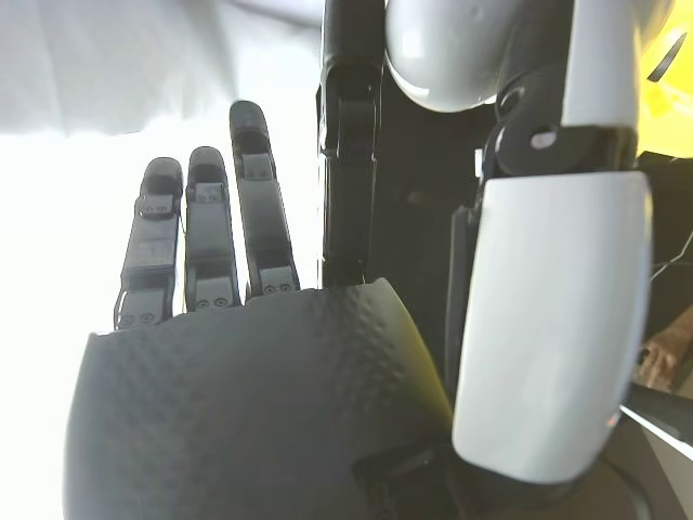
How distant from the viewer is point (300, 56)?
1.260 ft

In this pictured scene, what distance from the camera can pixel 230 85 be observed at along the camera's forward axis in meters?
0.35
